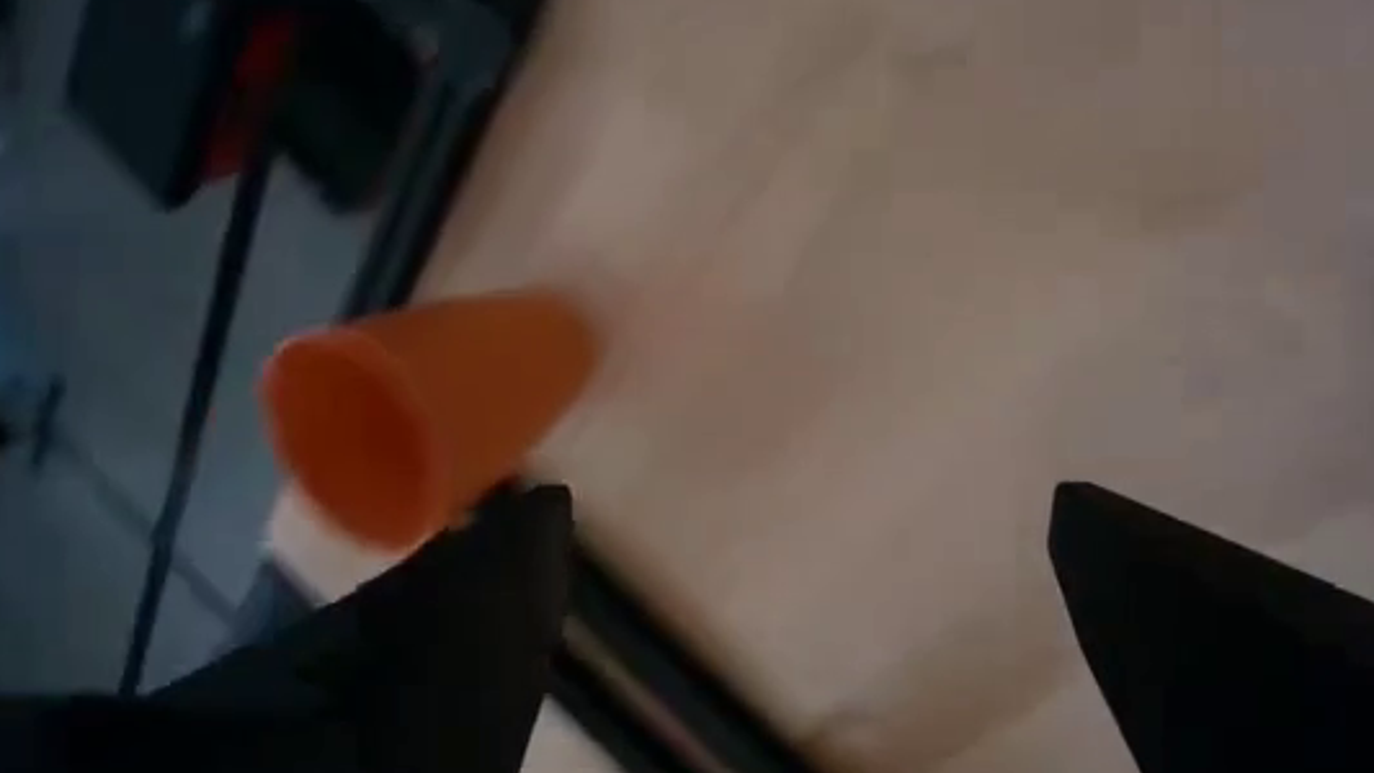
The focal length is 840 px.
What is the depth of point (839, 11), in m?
0.250
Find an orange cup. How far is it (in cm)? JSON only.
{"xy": [413, 395], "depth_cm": 23.8}
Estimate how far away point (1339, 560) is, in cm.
24.0
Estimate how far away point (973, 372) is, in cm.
26.7
